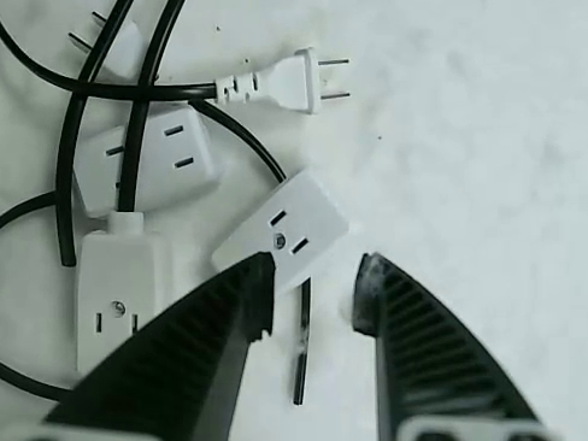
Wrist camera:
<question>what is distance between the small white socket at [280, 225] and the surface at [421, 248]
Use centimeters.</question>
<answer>They're about 5.6 cm apart.</answer>
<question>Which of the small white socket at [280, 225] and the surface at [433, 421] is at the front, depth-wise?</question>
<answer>The surface at [433, 421] is nearer the lens.</answer>
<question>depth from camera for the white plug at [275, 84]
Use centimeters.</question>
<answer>The depth is 18.7 cm.</answer>
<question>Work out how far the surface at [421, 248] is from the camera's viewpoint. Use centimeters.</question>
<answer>19.8 cm or so.</answer>
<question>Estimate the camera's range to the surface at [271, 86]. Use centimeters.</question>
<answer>I'd say 18.6 cm.</answer>
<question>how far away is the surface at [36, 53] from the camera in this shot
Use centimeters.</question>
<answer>Approximately 20.7 cm.</answer>
